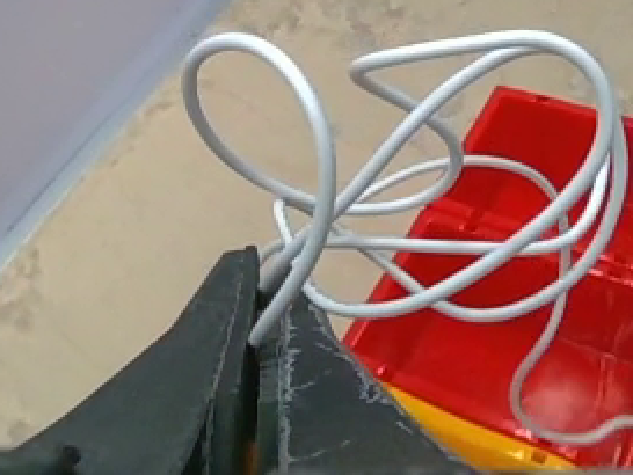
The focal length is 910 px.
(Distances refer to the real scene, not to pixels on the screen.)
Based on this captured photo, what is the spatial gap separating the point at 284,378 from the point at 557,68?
2.269 ft

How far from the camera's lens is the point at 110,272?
0.69 m

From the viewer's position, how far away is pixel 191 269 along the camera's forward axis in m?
0.67

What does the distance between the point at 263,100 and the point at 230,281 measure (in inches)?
25.80

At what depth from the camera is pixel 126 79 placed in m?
0.81

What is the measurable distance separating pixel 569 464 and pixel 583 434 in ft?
0.31

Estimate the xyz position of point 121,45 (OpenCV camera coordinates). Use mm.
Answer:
(-177, -174, 804)

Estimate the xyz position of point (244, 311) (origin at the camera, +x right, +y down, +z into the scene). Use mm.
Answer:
(-9, 9, 119)

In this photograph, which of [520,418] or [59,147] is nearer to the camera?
[520,418]

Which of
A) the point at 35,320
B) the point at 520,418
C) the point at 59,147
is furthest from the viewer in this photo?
the point at 59,147

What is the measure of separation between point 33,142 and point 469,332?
391mm

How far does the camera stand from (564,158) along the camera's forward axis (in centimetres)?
63.4

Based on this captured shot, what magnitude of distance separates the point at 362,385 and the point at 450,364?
50.5 cm

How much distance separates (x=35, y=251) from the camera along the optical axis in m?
0.71

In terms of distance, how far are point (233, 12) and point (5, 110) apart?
0.827 ft

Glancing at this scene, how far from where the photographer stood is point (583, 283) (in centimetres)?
54.0

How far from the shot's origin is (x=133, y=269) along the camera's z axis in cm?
68.3

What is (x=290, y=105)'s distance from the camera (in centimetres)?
76.7

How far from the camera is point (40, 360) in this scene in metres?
0.65

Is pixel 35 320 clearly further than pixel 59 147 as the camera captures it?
No

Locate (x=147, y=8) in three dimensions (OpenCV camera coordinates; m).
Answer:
(-0.158, -0.214, 0.823)

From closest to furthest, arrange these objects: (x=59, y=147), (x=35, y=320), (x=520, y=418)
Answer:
(x=520, y=418) → (x=35, y=320) → (x=59, y=147)
